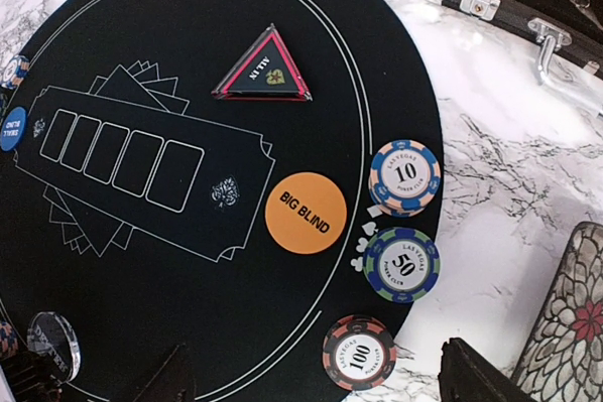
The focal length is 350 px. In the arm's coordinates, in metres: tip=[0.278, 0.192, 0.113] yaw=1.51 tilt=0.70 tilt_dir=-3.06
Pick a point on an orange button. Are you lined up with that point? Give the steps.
Orange button: pixel (306, 214)
Going straight down, the gripper lands at: (336, 321)
Offset right in the image: about -0.017 m
Offset up in the image: about 0.063 m
Image right, in the arm's axes = (cos(yaw), sin(yaw)) = (cos(1.51), sin(1.51)) = (0.061, 0.998)
Image up, in the arm's axes = (-sin(yaw), cos(yaw)) = (-0.998, 0.061)
Move = offset right * image right + offset up * image up = -0.017 * (0.061, 0.998) + 0.063 * (-0.998, 0.061) = (-0.064, -0.013) m
Target = tip + move = (0.278, 0.192) + (-0.064, -0.013) = (0.214, 0.179) m
Distance to move = sqrt((-0.064)^2 + (-0.013)^2) = 0.065 m
Lined up (within 0.02 m)? 0.065 >= 0.02, so no
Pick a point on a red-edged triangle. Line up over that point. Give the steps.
Red-edged triangle: pixel (265, 75)
Going straight down, the gripper lands at: (336, 321)
Offset right in the image: about -0.044 m
Offset up in the image: about 0.159 m
Image right, in the arm's axes = (cos(yaw), sin(yaw)) = (cos(1.51), sin(1.51)) = (0.061, 0.998)
Image up, in the arm's axes = (-sin(yaw), cos(yaw)) = (-0.998, 0.061)
Move = offset right * image right + offset up * image up = -0.044 * (0.061, 0.998) + 0.159 * (-0.998, 0.061) = (-0.161, -0.034) m
Target = tip + move = (0.278, 0.192) + (-0.161, -0.034) = (0.117, 0.158) m
Distance to move = sqrt((-0.161)^2 + (-0.034)^2) = 0.165 m
Already lined up (within 0.02 m)? 0.165 >= 0.02, so no
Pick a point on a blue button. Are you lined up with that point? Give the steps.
Blue button: pixel (14, 126)
Going straight down, the gripper lands at: (336, 321)
Offset right in the image: about -0.320 m
Offset up in the image: about 0.156 m
Image right, in the arm's axes = (cos(yaw), sin(yaw)) = (cos(1.51), sin(1.51)) = (0.061, 0.998)
Image up, in the arm's axes = (-sin(yaw), cos(yaw)) = (-0.998, 0.061)
Move = offset right * image right + offset up * image up = -0.320 * (0.061, 0.998) + 0.156 * (-0.998, 0.061) = (-0.175, -0.310) m
Target = tip + move = (0.278, 0.192) + (-0.175, -0.310) = (0.103, -0.118) m
Distance to move = sqrt((-0.175)^2 + (-0.310)^2) = 0.356 m
Lined up (within 0.02 m)? 0.356 >= 0.02, so no
